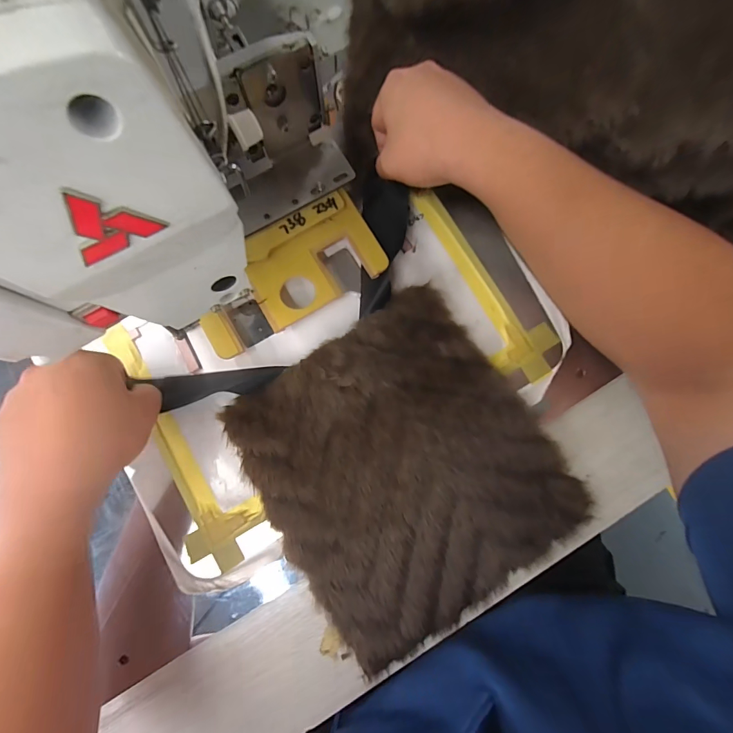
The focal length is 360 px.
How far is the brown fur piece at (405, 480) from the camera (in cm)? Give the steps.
Endpoints: (317, 347), (484, 598)
True size ≈ 26.7 cm
Apparent size = √((484 − 317)² + (598 − 347)²) = 301 px
Distance from the camera = focal length × true size / apparent size = 360 × 26.7 / 301 = 31.9 cm
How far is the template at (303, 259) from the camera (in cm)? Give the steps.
Endpoints: (200, 324), (370, 229)
True size ≈ 18.2 cm
Apparent size = √((370 − 200)² + (324 − 229)²) = 195 px
Distance from the camera = focal length × true size / apparent size = 360 × 18.2 / 195 = 33.6 cm
